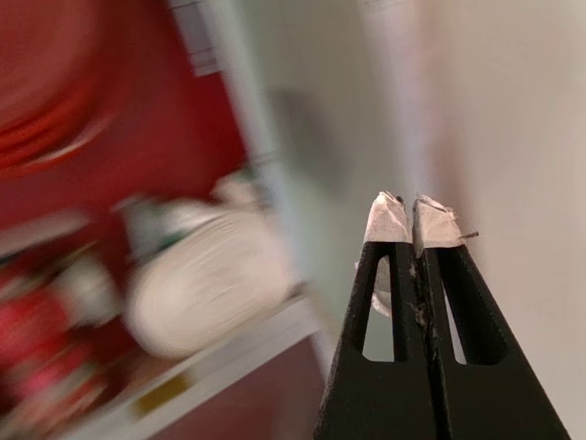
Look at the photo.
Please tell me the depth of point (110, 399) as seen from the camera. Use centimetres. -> 76.9 centimetres.
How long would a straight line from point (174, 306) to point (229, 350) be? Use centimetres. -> 11.4 centimetres.
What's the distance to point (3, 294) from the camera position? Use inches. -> 28.5 inches.
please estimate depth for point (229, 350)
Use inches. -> 32.7 inches.
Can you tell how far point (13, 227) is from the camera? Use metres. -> 0.803 metres.
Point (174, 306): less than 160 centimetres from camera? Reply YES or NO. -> YES.
